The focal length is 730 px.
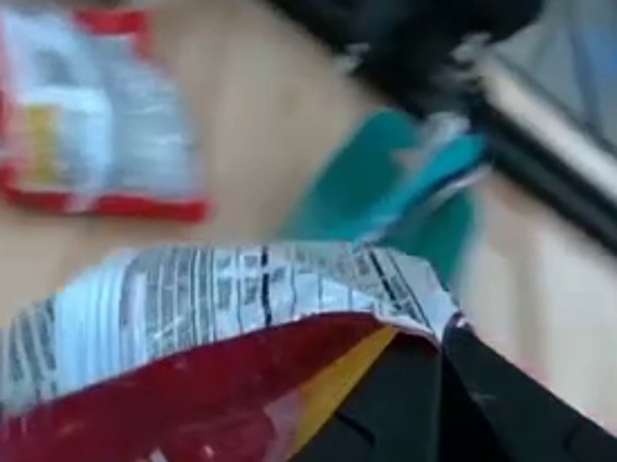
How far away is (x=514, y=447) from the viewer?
0.067 m

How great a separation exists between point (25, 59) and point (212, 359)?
0.954 feet

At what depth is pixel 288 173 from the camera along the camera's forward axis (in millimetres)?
488

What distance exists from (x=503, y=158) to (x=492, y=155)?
0.039 ft

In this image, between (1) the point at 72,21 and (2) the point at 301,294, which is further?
(1) the point at 72,21

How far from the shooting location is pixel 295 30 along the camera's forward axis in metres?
0.585

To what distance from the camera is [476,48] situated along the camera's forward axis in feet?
1.964

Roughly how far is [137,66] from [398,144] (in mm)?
177

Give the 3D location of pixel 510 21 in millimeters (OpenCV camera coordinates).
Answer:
(158, -164, 561)

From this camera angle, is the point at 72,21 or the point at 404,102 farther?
the point at 404,102

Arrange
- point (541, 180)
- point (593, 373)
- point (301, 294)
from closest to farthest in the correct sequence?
point (301, 294) → point (593, 373) → point (541, 180)

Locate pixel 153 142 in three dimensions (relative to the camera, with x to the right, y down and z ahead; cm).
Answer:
(-7.7, -4.5, 37.8)

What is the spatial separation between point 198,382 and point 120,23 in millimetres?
375

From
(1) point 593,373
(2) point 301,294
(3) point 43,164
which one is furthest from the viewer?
(1) point 593,373

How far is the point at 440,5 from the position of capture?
56.8 cm

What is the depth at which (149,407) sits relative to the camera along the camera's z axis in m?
0.107

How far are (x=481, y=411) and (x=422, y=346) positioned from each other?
0.019m

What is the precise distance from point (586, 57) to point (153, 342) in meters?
4.366

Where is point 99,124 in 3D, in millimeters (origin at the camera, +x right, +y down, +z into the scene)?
(-98, -51, 358)

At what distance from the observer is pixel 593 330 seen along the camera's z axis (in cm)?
61.9

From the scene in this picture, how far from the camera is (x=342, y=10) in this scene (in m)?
0.608

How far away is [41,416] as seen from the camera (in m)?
0.106

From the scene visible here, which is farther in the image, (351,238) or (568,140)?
(568,140)
